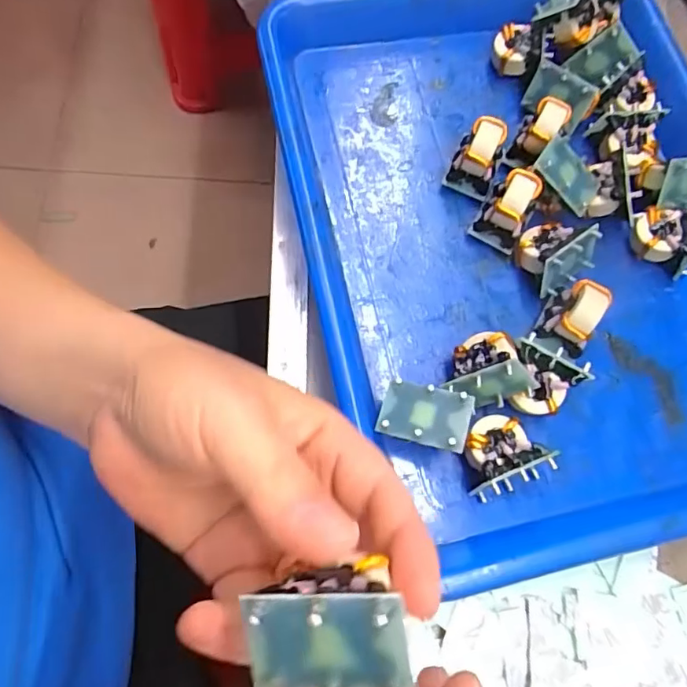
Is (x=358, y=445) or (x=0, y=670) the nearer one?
(x=358, y=445)

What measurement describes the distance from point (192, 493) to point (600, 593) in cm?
18.8

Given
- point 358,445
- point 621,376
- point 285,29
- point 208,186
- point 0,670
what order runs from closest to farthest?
point 358,445 < point 0,670 < point 621,376 < point 285,29 < point 208,186

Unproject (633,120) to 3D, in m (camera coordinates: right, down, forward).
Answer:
(0.165, -0.127, 0.305)

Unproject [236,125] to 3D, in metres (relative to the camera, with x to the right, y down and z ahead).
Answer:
(-0.237, -0.481, 1.183)

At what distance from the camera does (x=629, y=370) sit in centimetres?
28.3

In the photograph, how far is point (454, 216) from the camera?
307 millimetres

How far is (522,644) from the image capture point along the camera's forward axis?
236 mm

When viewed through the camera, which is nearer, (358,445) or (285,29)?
(358,445)

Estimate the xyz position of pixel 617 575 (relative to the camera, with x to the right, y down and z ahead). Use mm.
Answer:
(126, 107, 246)

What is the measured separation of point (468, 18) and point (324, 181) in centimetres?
14.8

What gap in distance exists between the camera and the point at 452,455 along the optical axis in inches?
10.24

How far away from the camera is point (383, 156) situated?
315 mm

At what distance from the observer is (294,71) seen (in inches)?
12.85

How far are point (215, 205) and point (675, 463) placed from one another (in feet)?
3.521

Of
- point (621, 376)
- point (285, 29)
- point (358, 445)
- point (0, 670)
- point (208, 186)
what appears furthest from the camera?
point (208, 186)

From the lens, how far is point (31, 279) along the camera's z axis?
0.770ft

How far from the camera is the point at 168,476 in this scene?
176 mm

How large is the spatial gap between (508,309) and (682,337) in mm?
98

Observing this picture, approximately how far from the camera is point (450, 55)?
1.120ft

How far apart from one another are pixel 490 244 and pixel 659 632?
202mm

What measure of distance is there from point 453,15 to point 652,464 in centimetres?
28.8

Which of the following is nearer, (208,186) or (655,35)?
(655,35)
